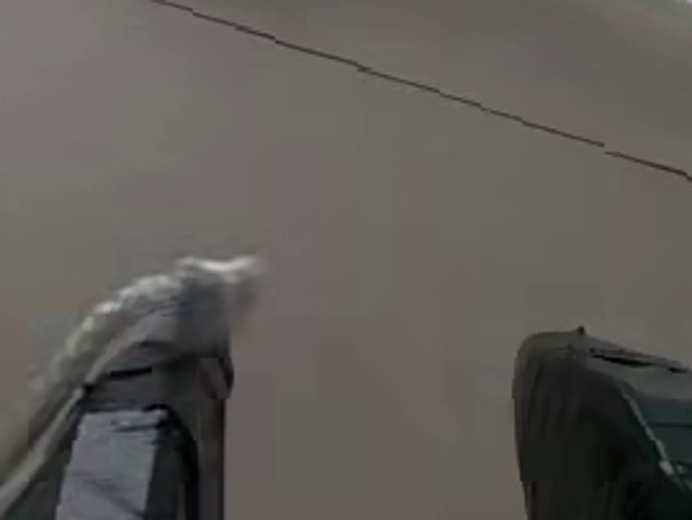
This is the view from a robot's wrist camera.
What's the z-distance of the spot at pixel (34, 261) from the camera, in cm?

18.5 centimetres, roughly.

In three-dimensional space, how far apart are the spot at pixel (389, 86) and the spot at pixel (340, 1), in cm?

Straight line: 3.0 centimetres.

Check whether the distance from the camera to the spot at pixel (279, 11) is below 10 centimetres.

No.

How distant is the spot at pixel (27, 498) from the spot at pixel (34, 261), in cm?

About 12.7 centimetres.

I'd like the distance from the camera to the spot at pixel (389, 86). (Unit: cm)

Looks like 22.7 centimetres.

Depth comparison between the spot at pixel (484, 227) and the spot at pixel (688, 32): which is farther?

The spot at pixel (688, 32), by depth.

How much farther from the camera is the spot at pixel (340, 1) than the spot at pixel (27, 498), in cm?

The spot at pixel (340, 1) is farther by 17.9 centimetres.

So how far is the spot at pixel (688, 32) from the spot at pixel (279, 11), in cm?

roughly 9.6 centimetres

